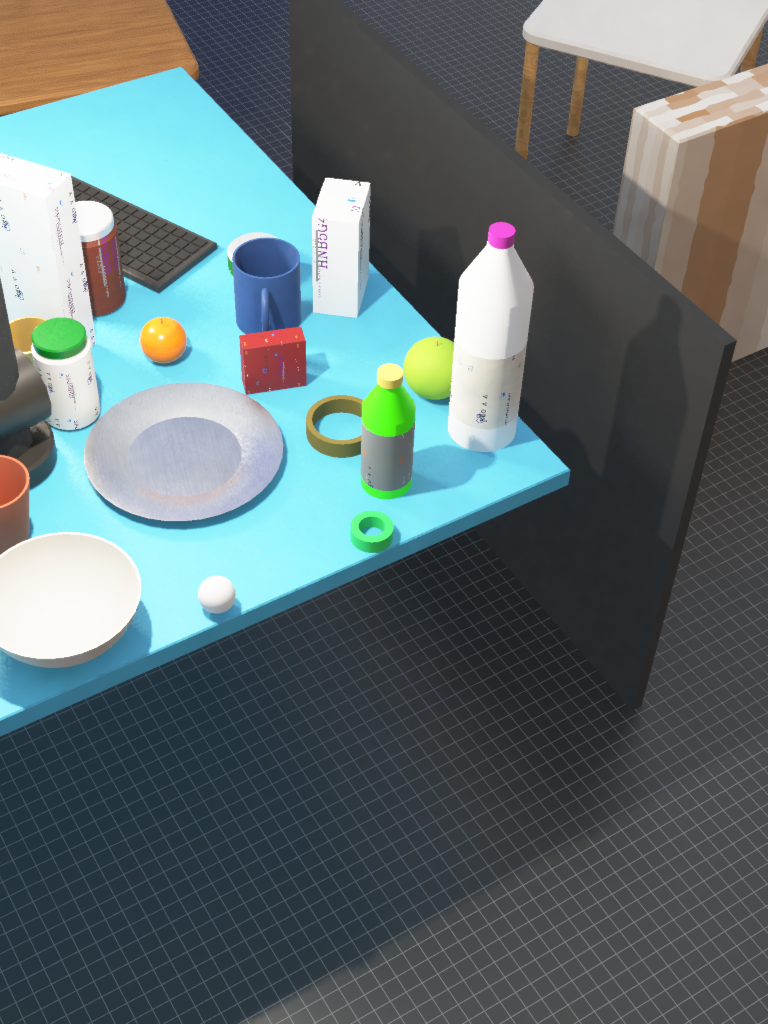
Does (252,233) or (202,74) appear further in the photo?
(202,74)

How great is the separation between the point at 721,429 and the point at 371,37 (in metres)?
1.051

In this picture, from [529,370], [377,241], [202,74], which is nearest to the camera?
[529,370]

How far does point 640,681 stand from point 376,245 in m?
0.886

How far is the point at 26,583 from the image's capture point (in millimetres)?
1669

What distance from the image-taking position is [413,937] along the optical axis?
212.4 cm

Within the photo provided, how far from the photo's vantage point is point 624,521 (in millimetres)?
2206

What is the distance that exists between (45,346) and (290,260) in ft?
1.265

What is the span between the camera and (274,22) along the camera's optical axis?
3.912 m

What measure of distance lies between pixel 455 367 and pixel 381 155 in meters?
0.771

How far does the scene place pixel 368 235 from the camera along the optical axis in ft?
6.706

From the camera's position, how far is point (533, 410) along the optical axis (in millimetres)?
2321

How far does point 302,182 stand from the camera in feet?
9.070

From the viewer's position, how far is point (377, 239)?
101.49 inches

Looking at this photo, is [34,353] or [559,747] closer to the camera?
[34,353]

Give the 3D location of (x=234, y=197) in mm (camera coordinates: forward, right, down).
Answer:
(2235, -227, -478)

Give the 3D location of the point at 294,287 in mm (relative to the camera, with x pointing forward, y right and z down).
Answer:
(1970, -120, -301)
